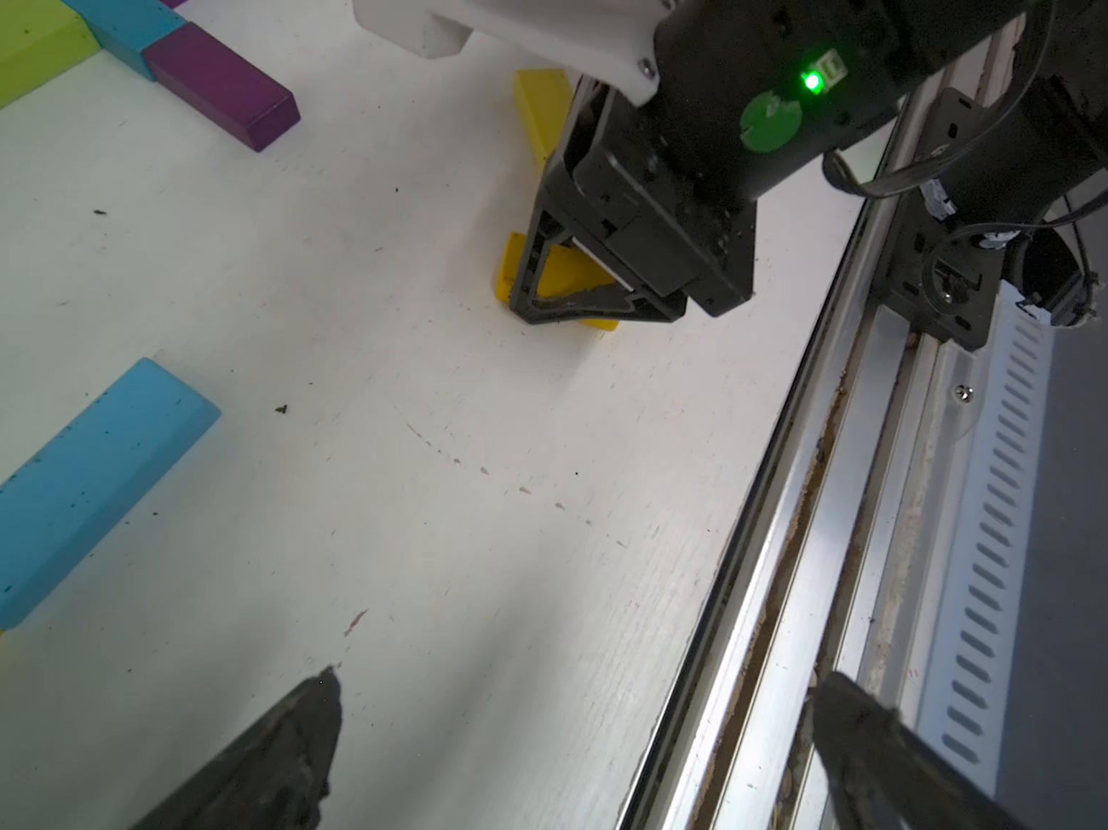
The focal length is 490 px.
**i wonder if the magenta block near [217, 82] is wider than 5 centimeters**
Nope

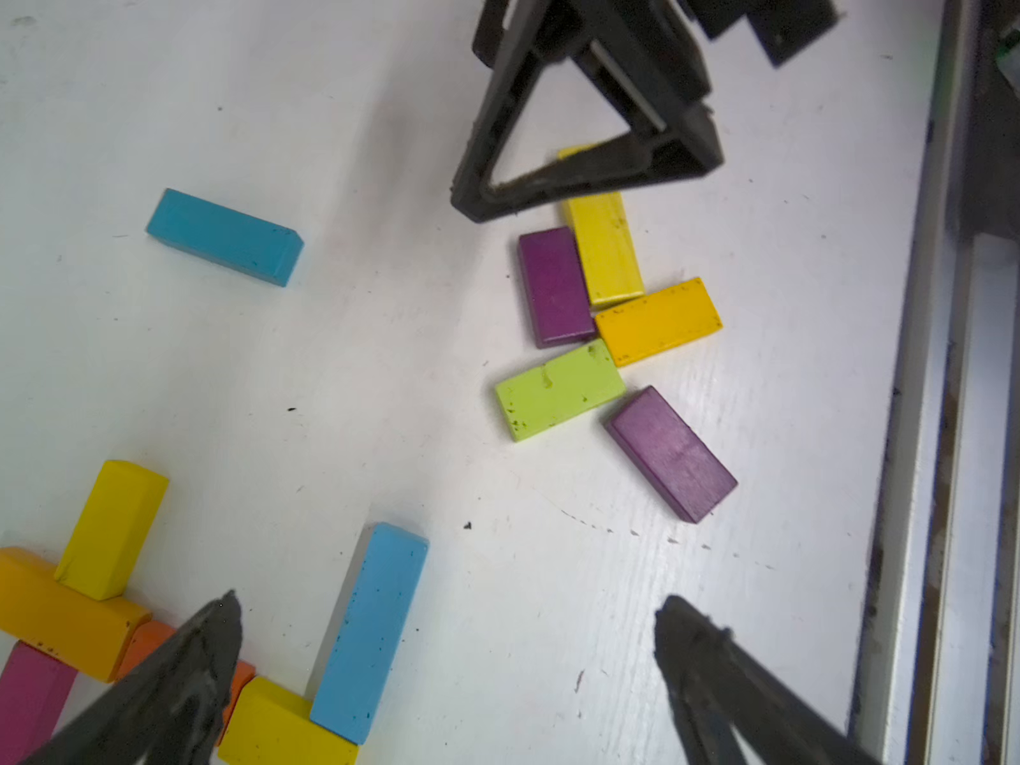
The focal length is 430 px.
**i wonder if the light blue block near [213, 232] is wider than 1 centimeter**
Yep

